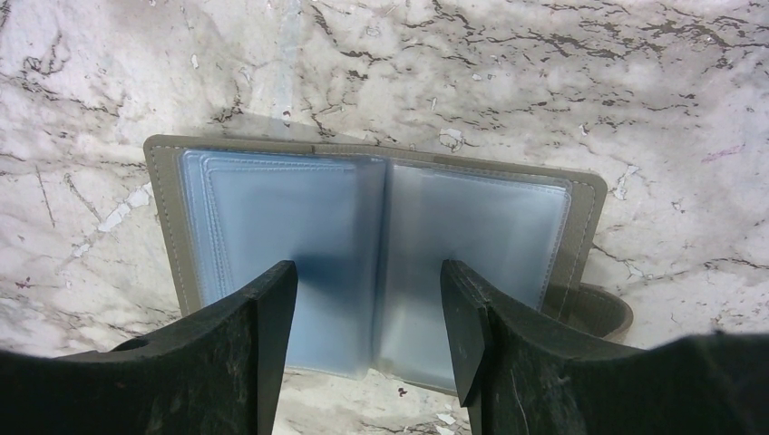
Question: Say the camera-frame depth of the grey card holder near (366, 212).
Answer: about 14 cm

